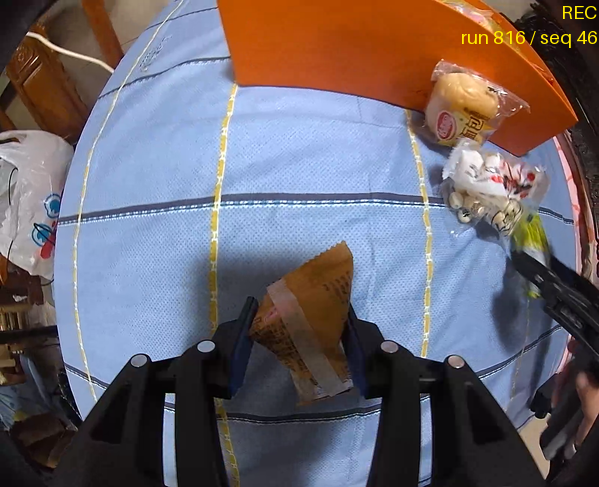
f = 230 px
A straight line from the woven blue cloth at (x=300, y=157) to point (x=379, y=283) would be 11.1 cm long.
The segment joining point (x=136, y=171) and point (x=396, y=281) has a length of 24.0 cm.
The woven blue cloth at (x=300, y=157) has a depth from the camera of 16.8 cm.
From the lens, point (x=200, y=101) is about 17.1 cm away.
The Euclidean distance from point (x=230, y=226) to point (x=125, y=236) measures 10.0 cm.
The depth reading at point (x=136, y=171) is 16.4 cm.
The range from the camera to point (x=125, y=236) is 15.9 cm.
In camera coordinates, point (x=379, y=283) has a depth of 16.2 cm.
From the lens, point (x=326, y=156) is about 16.9 cm away.
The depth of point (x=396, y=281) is 16.2 cm.
